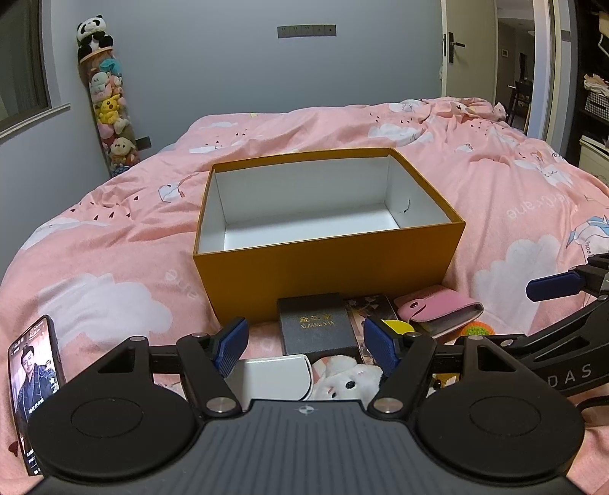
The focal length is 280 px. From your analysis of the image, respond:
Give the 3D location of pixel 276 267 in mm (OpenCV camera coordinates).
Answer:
(-29, 11, 284)

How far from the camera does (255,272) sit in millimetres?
281

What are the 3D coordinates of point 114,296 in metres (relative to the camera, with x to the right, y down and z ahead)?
(-0.188, 0.039, 0.232)

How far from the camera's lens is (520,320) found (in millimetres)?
269

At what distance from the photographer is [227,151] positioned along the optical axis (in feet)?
2.008

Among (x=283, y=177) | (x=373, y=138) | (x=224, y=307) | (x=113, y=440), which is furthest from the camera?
(x=373, y=138)

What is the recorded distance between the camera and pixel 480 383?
61 millimetres

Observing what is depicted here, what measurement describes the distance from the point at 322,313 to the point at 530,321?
0.858ft

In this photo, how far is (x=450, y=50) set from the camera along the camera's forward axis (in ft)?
4.769

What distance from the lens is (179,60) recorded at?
4.234ft

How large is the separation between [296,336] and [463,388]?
0.219 meters

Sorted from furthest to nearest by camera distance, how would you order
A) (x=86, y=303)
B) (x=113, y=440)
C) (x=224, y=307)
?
1. (x=224, y=307)
2. (x=86, y=303)
3. (x=113, y=440)

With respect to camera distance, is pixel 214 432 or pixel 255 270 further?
pixel 255 270

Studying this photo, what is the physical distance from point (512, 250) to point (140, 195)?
2.110ft

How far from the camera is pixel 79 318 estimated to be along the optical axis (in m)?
0.195

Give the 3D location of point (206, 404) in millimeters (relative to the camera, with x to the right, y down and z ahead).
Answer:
(-25, 37, 61)

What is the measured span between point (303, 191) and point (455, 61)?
2.088 meters

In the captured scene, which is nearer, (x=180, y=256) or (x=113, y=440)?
(x=113, y=440)

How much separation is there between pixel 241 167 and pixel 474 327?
37.5 cm

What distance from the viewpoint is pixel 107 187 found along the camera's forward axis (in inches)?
20.85

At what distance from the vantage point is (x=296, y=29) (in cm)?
128.5

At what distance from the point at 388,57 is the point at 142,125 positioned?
1646 mm

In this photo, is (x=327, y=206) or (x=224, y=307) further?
(x=327, y=206)
